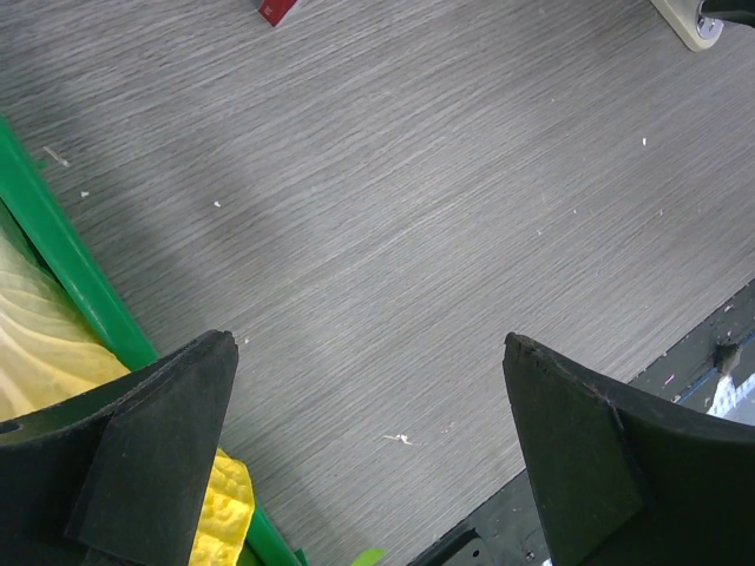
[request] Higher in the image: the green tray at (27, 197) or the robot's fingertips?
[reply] the green tray at (27, 197)
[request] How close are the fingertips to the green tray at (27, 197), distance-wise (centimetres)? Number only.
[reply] 11.7
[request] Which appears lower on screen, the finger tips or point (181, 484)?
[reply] point (181, 484)
